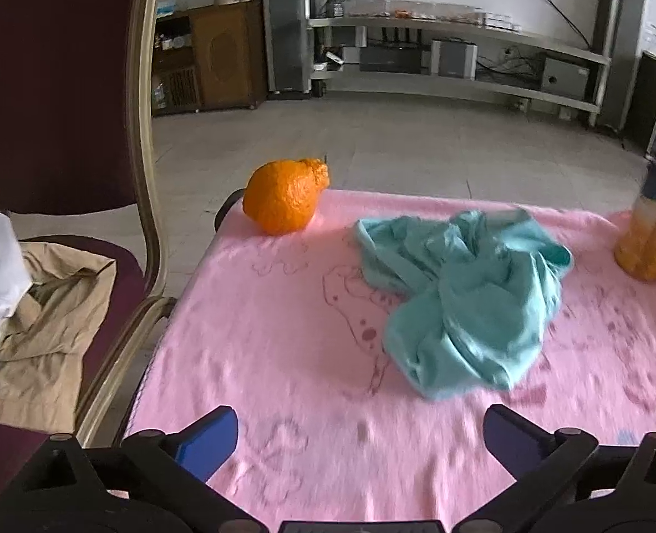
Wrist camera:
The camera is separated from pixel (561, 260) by 41.2 cm.
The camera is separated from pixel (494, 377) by 30.4 cm.
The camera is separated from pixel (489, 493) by 26.5 cm.
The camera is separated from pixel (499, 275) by 37.0 cm.
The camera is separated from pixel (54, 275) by 37.4 cm.
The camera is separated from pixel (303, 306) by 43.8 cm.
